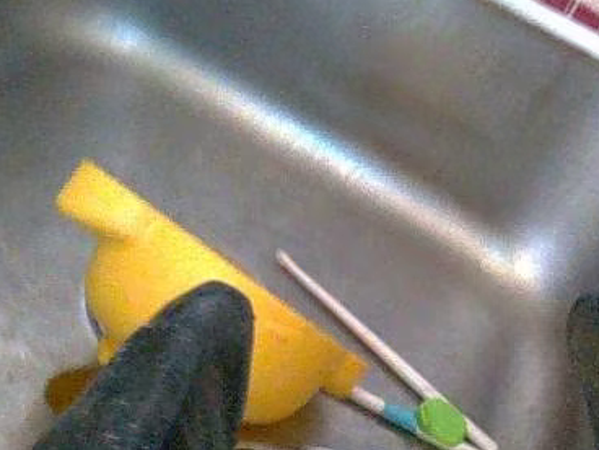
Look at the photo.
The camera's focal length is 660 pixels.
**Say the depth of the surface at 292,149.**
39.3 cm

**Which object has the greater depth, the surface at 371,437 or the surface at 407,346?**
the surface at 407,346

**From where this photo was taken, how far away is the surface at 271,59?**
37.7 cm

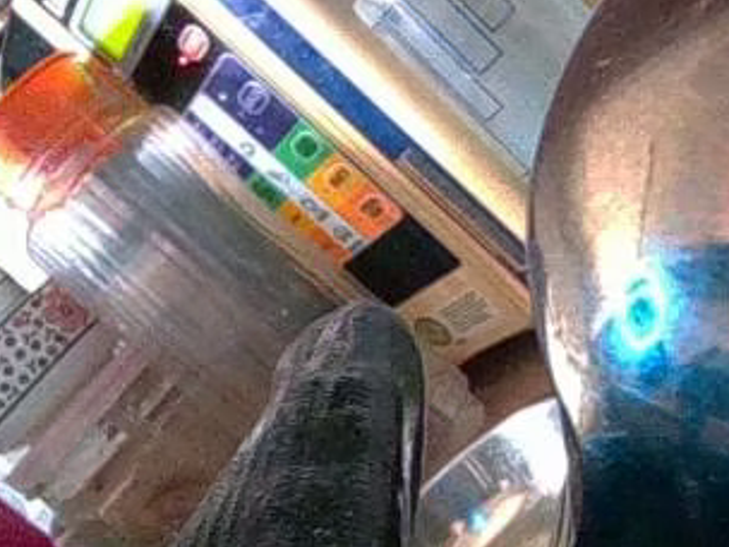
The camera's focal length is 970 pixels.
**Say the depth of the surface at 183,471.**
45.5 cm

**Which object has the greater depth, the surface at 583,464 or the surface at 181,493?**
the surface at 181,493

**From where this photo was taken, how far away is the surface at 104,56?**
45.7 cm

